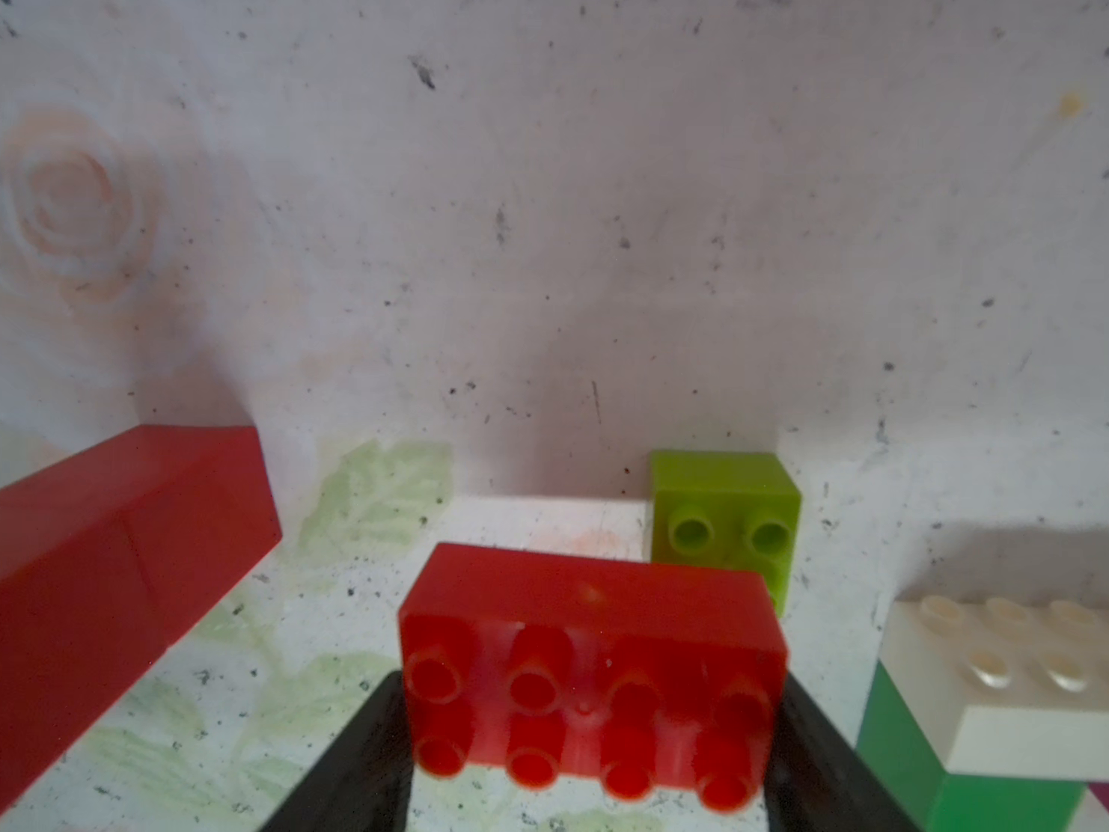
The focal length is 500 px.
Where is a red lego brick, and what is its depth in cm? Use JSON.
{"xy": [608, 671], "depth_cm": 8.2}
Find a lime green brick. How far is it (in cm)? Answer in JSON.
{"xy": [728, 497], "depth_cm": 10.9}
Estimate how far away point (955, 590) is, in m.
0.136
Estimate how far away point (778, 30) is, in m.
0.098
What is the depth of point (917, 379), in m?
0.118
